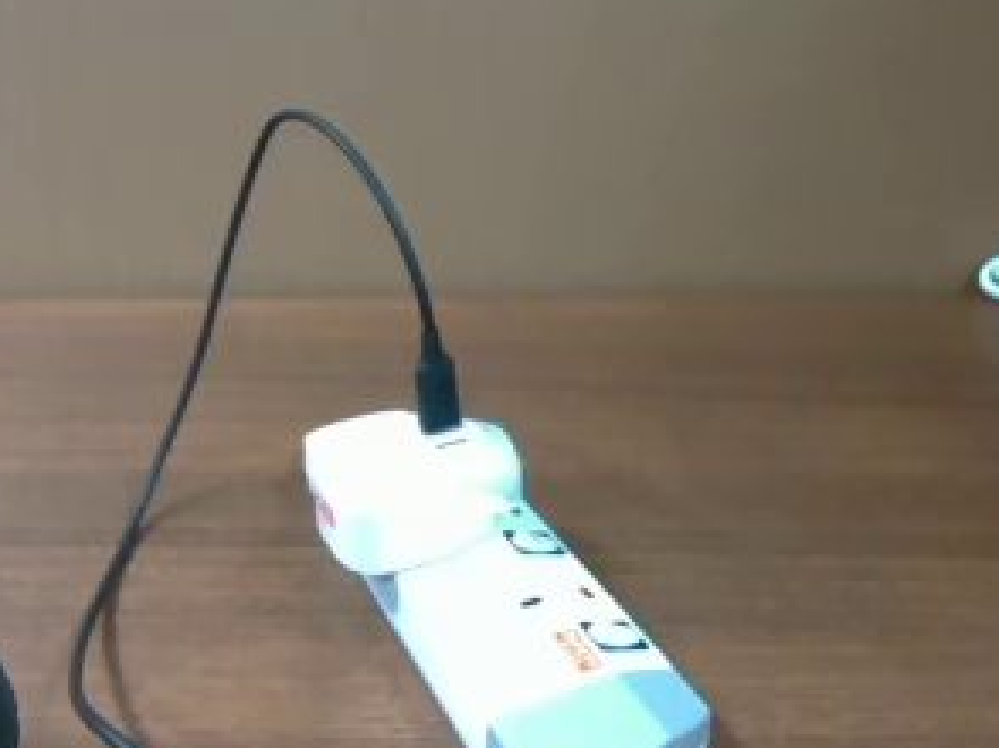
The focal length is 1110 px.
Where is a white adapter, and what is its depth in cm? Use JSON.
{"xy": [575, 712], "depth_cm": 31.8}
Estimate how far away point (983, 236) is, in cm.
66.7
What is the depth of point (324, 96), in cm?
60.4
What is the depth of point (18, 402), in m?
0.523
